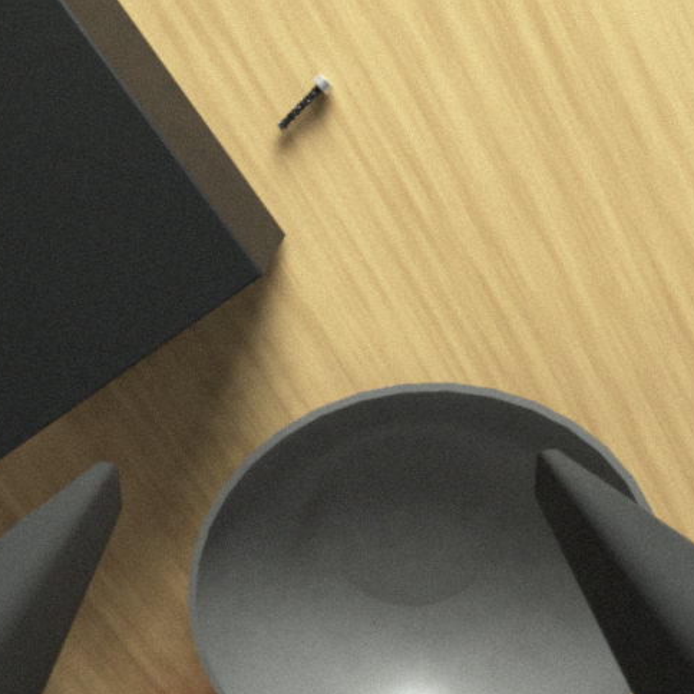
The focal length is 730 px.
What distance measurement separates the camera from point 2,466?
0.31m

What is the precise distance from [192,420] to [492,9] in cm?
19.7

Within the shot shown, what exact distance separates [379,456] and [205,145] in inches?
5.65

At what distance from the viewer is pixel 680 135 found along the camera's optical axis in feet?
0.90

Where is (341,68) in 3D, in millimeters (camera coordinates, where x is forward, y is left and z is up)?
(266, 2, 103)

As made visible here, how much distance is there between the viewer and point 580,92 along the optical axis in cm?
27.0

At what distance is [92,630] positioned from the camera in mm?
334

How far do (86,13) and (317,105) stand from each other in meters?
0.09

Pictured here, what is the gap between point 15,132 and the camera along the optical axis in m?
0.19

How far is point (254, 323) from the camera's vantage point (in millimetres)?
293

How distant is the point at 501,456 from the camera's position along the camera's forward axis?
30.0 centimetres

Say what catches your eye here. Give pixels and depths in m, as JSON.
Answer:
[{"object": "box", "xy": [63, 197], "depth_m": 0.195}, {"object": "bowl", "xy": [403, 578], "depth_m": 0.322}, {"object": "bolt", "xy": [306, 101], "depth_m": 0.265}]

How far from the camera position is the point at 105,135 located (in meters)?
0.19

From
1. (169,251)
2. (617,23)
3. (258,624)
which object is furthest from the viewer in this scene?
(258,624)

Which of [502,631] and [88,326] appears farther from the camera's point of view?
[502,631]

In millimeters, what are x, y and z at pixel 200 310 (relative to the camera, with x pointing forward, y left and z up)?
(204, 42, 10)

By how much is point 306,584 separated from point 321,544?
0.02 meters
